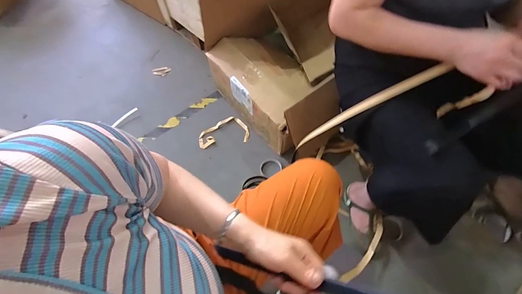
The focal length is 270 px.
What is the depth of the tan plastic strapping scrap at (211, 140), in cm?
108.3
